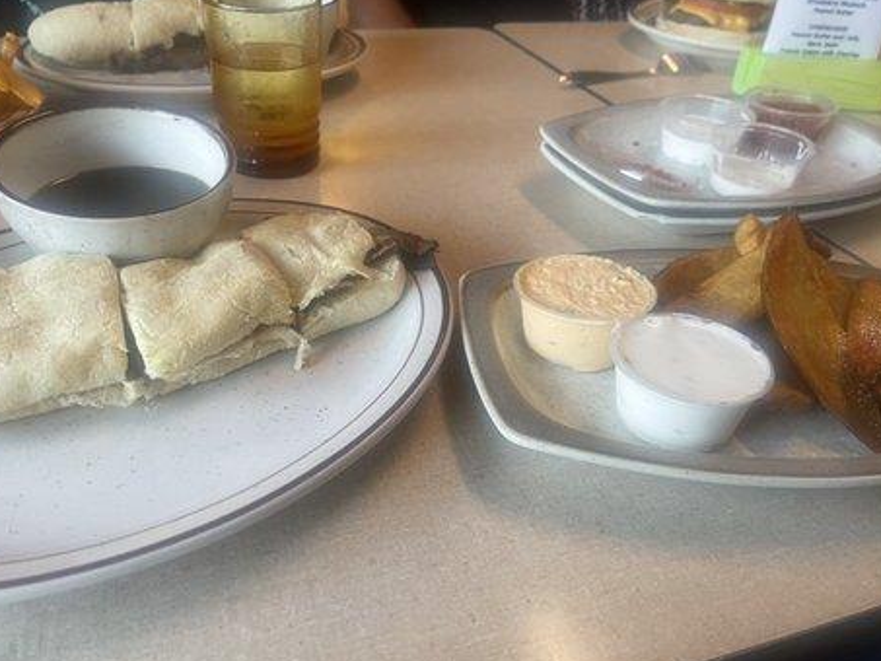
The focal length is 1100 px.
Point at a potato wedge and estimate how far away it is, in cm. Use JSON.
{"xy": [817, 331], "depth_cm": 44.5}
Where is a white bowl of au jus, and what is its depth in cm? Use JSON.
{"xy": [111, 181], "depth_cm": 51.3}
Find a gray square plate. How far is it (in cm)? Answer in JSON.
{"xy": [638, 144], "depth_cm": 69.2}
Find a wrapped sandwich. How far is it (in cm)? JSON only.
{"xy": [148, 319], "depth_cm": 43.0}
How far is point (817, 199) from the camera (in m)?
0.591
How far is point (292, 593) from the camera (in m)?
0.378
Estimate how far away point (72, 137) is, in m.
0.515
